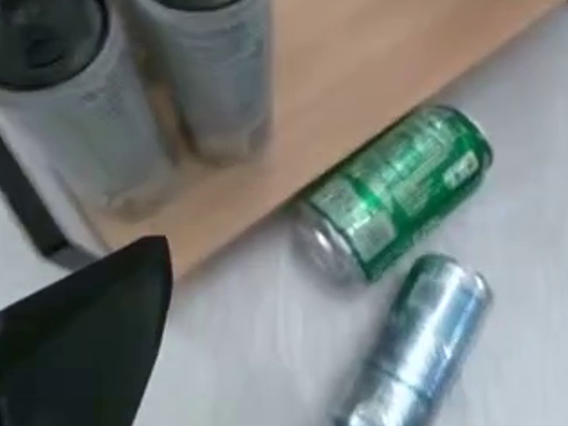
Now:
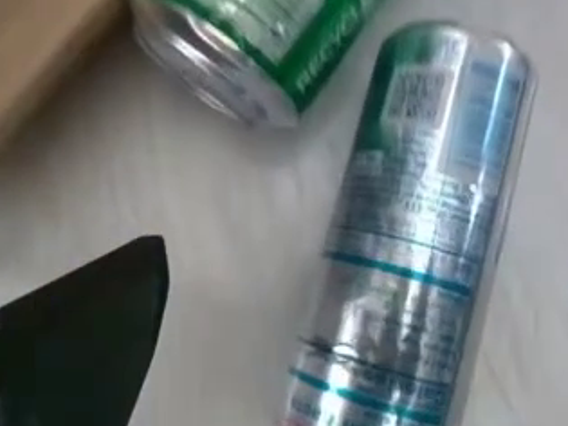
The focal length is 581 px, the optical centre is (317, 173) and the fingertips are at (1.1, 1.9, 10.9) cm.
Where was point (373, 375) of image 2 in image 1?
out of view
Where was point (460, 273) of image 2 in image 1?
[430, 391]
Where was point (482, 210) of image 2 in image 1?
[448, 363]
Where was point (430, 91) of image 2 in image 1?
[435, 292]
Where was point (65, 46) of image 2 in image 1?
[261, 220]
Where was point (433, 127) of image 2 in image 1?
[433, 310]
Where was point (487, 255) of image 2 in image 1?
[445, 387]
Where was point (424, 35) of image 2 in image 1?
[440, 263]
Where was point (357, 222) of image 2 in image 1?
[383, 349]
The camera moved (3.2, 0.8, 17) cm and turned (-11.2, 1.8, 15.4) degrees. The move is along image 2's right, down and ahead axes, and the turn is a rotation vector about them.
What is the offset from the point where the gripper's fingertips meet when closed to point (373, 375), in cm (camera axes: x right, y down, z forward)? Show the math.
Match in image 1: out of view, so can't triangulate
Depth ≈ 15.6 cm
Right of the camera = (x − centre x) × depth ÷ focal length = (373 − 317) × 15.6 ÷ 581 = 1.5 cm
Down from the camera = (y − centre y) × depth ÷ focal length = (375 − 173) × 15.6 ÷ 581 = 5.4 cm
Offset = (right, down, depth) − fingertips = (1.5, 5.4, 15.6) − (1.1, 1.9, 10.9) = (0.4, 3.5, 4.7) cm
If I closed now, would that point be between the fingertips? no
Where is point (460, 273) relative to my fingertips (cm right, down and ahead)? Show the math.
Match in image 1: (430, 391)
Lens distortion: small
With the camera's turn undone = (430, 391) rotated by (11.2, -1.8, -15.4) degrees = (443, 236)
Disparity in y = 236 − 273 = -37 px
Pixels from centre = 236 − 173 = 63 px
Depth = (focal length × move down − pixels from centre × move ahead) ÷ disparity = (581 × 0.8 − 63 × 17) ÷ (-37) = (464.8 − 1071) ÷ (-37) = -606.2 ÷ (-37) = 16.4 cm
Right of the camera = (x − centre x) × depth ÷ focal length = (460 − 317) × 16.4 ÷ 581 = 4.0 cm
Down from the camera = (y − centre y) × depth ÷ focal length = (273 − 173) × 16.4 ÷ 581 = 2.8 cm
Offset = (right, down, depth) − fingertips = (4.0, 2.8, 16.4) − (1.1, 1.9, 10.9) = (2.9, 0.9, 5.5) cm
If I closed now, would that point be between the fingertips? no
